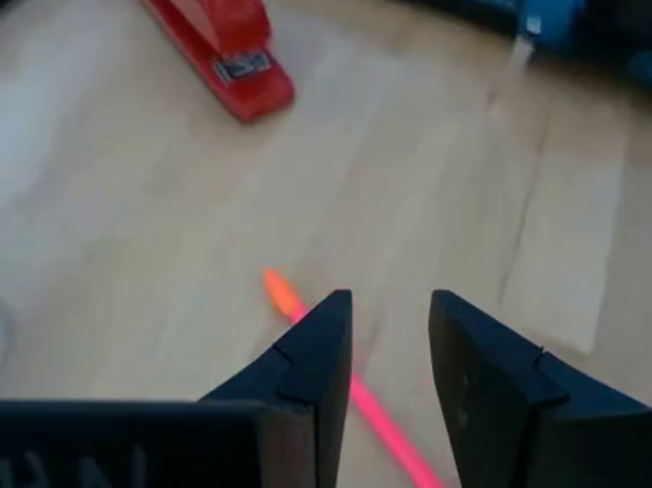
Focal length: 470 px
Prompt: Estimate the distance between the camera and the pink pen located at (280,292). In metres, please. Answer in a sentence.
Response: The pink pen located at (280,292) is at a depth of 0.213 m.

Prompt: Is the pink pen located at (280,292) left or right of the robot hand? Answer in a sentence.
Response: The side of the gripper that the pink pen located at (280,292) is on is the left.

